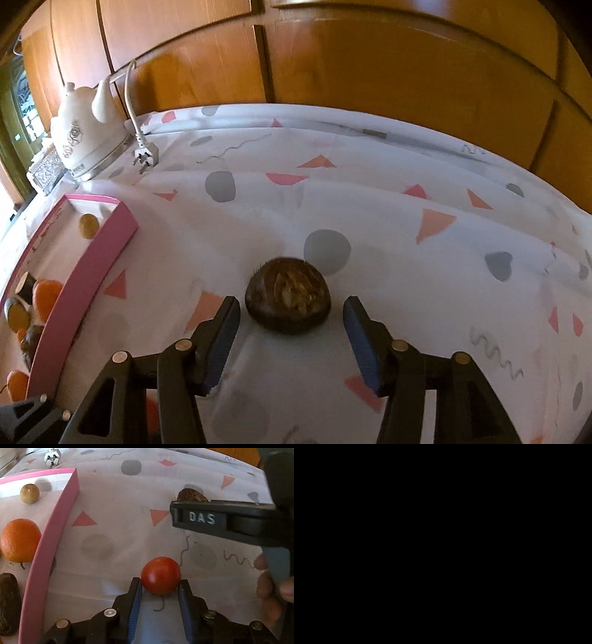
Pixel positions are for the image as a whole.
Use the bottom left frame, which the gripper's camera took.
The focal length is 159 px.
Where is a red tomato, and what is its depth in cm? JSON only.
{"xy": [160, 579], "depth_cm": 10.8}
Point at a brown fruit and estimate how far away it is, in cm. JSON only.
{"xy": [192, 496], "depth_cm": 18.7}
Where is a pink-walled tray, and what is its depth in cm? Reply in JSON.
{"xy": [51, 526], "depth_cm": 10.6}
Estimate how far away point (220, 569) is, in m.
0.150
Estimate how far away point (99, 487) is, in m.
0.193
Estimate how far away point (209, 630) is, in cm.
6.7
